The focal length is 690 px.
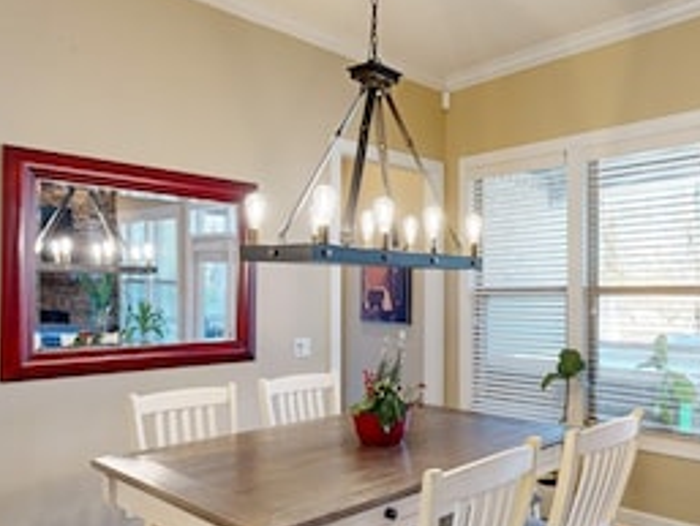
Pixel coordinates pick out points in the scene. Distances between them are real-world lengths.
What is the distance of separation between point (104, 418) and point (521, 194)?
3028mm

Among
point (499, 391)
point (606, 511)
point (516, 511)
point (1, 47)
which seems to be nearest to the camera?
point (516, 511)

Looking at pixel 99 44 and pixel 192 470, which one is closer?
pixel 192 470

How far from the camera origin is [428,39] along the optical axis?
15.4 feet

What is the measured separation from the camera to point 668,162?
4006 millimetres

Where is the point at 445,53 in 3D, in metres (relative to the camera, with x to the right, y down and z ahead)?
(0.70, -1.41, 4.92)

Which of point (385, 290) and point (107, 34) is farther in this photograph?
point (385, 290)

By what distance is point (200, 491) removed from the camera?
6.87 feet

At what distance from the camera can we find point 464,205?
17.0 ft

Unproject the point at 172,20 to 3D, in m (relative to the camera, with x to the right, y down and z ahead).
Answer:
(-0.88, -1.24, 4.02)

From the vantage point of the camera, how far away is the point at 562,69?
4.62m

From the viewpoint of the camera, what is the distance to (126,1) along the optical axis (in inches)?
152

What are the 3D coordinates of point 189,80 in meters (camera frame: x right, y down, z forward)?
(-0.82, -0.95, 4.05)

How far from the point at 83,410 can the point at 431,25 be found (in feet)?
9.86

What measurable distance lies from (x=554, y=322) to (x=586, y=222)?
712 mm

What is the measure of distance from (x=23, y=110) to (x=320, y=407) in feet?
6.29

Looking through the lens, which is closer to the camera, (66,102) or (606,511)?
(606,511)

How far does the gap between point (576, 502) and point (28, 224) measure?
271cm

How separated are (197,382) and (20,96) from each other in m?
1.60

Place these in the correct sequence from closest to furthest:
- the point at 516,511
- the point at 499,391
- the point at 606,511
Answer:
the point at 516,511 → the point at 606,511 → the point at 499,391

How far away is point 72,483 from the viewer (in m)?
3.47

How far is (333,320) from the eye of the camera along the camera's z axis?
4.60m

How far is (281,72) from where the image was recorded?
14.7ft
